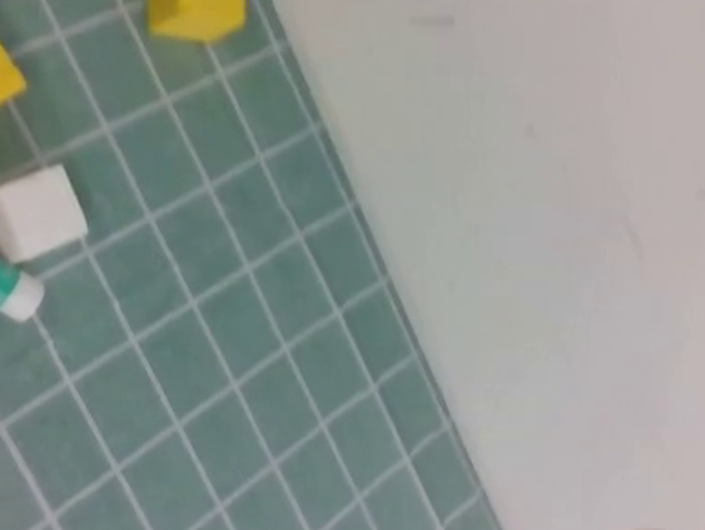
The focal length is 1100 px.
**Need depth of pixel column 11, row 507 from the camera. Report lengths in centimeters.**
Close to 46.6 cm.

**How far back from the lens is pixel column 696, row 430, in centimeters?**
I'd estimate 56.7 cm.

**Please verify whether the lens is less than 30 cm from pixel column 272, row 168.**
no

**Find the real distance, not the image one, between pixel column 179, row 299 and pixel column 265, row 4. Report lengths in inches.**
Estimated: 7.0 in.

